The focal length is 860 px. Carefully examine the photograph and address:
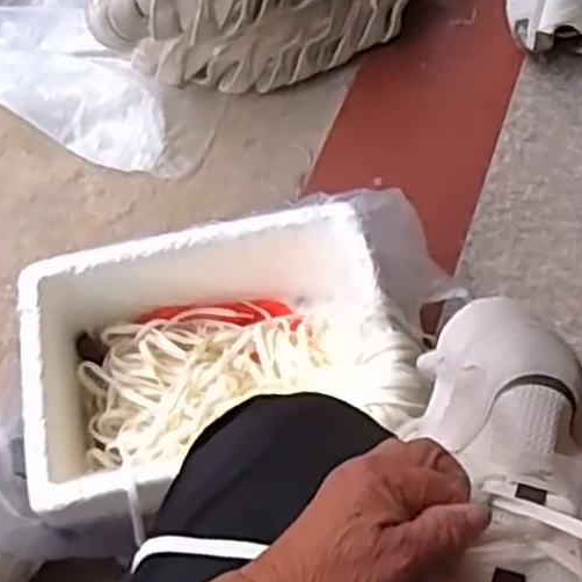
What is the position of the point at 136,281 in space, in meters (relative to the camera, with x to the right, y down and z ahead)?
(-0.155, -0.011, 0.897)

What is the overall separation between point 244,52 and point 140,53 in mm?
146

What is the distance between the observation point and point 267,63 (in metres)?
1.17

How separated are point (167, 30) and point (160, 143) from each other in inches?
6.53

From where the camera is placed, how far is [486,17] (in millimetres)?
1208

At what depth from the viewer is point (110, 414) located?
0.90 m

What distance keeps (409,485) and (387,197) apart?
1.749 ft

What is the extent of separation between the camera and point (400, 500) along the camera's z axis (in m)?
0.39

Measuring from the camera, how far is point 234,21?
1.07 m

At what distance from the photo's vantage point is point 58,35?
1.28 metres

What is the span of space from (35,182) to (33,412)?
1.595 ft

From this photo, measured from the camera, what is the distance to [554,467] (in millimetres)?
439

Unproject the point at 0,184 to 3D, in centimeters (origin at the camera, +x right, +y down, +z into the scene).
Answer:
(-38.7, -14.4, 120.0)

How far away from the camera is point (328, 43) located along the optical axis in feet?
3.76

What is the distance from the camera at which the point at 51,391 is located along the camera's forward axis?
81.8 cm

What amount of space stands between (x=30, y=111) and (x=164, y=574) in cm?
87.4

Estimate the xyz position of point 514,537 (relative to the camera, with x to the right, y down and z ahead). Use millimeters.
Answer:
(113, 124, 424)
